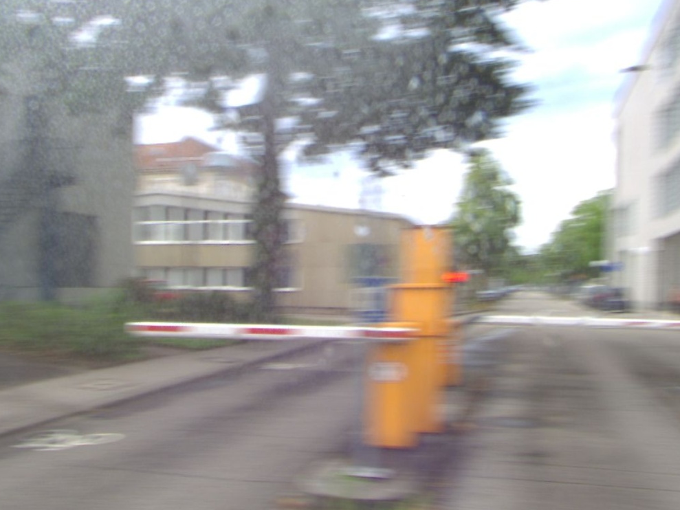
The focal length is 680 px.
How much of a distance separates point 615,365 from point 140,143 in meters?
18.2

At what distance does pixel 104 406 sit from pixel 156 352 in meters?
4.70

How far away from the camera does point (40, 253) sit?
1970cm

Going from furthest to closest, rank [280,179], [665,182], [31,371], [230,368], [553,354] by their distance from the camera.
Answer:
[665,182] > [280,179] > [553,354] > [230,368] > [31,371]

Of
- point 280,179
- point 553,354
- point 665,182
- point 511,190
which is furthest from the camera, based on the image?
point 511,190

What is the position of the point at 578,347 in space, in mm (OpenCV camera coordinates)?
(5851, 2202, 16842)

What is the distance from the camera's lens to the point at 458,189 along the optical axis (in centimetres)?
4772

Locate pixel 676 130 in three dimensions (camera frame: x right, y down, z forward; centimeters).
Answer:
(2030, -723, 4226)

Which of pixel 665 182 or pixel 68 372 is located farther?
pixel 665 182

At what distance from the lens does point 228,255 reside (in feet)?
123

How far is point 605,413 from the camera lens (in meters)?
8.08

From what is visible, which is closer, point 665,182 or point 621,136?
point 665,182

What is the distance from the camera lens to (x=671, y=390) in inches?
367

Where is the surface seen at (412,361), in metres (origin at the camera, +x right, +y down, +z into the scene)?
(0.59, 0.85, 5.58)

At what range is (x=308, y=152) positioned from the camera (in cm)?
2401

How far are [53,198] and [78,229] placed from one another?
103 inches

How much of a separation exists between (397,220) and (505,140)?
48.6 feet

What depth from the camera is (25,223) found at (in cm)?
1883

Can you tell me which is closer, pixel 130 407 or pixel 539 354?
pixel 130 407

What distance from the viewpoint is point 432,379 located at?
6.18m

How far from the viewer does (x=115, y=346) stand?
1152 centimetres

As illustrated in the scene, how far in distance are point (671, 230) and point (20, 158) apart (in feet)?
123

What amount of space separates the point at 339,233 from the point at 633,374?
24.8 metres
